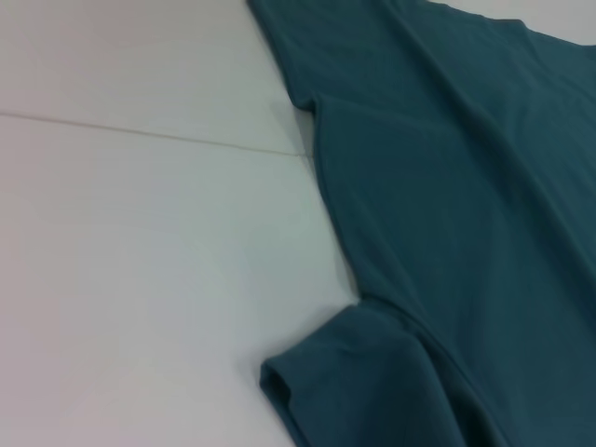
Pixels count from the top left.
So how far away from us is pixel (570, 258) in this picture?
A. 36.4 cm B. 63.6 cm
A

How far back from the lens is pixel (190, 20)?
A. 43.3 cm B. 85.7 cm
A

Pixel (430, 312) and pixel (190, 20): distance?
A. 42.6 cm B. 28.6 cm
B

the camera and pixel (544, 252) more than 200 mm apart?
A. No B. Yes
B

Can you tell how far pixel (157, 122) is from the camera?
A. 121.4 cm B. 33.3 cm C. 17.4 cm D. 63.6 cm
B

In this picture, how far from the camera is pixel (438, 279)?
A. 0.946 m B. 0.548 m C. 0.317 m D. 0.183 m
C

